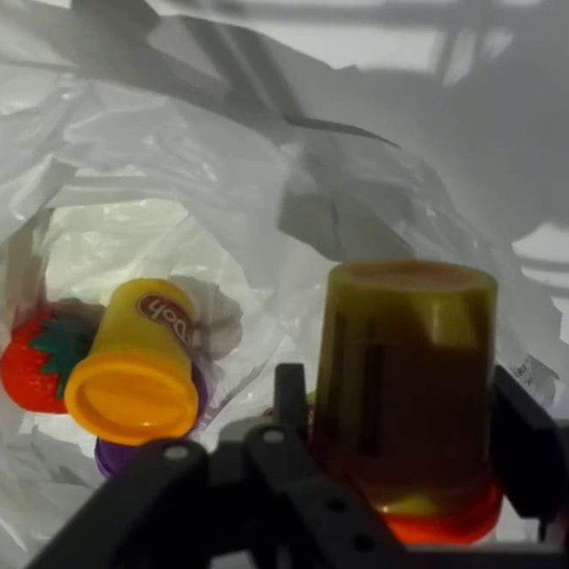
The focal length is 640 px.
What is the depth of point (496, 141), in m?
0.228
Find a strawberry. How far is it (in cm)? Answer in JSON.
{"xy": [51, 339], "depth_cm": 26.5}
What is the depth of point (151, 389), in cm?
24.5
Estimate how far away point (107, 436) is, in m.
0.260
